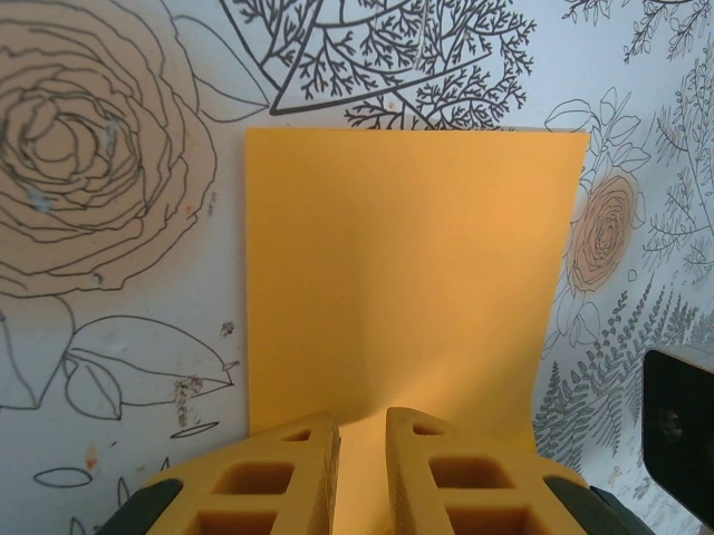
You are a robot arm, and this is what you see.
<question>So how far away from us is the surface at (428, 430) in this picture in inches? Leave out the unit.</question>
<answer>3.2</answer>
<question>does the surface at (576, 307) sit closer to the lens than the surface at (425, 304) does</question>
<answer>No</answer>
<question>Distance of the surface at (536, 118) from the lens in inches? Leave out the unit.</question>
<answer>4.1</answer>
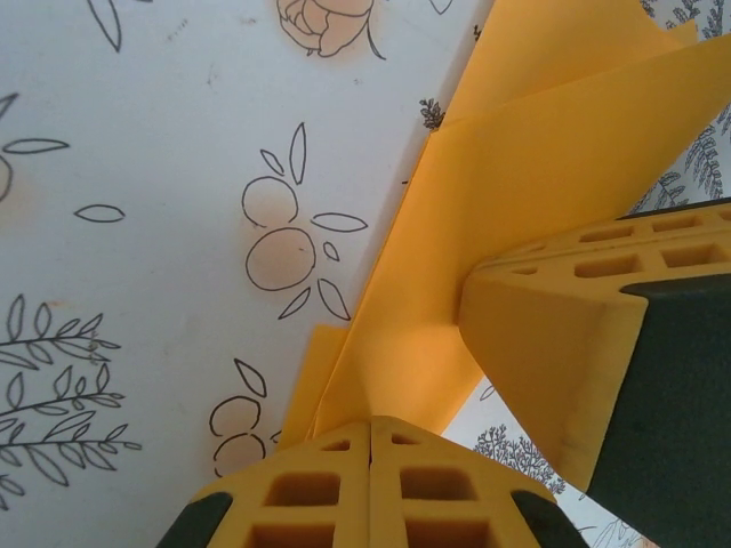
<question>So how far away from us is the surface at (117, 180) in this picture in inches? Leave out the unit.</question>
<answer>2.5</answer>
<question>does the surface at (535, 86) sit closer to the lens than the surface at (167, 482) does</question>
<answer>No</answer>
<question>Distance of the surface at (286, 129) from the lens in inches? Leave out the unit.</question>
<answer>3.0</answer>
